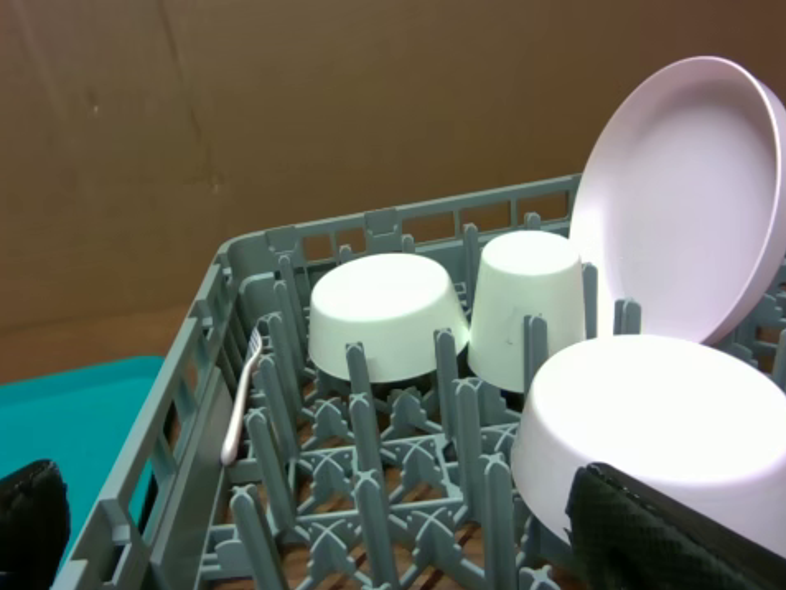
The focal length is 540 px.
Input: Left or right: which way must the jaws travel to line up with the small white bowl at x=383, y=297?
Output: Right
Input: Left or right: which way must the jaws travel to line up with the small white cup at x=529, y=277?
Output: Right
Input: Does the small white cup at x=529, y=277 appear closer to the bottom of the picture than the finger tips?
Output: No
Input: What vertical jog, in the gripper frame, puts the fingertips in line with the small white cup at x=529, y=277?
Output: Down 4.7 centimetres
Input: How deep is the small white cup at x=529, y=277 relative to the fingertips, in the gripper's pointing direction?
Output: 21.2 centimetres
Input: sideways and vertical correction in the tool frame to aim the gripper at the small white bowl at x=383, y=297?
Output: Right 4.1 centimetres / down 7.8 centimetres
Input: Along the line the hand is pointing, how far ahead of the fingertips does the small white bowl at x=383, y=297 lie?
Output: 25.1 centimetres
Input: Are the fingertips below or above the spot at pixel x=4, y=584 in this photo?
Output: Above
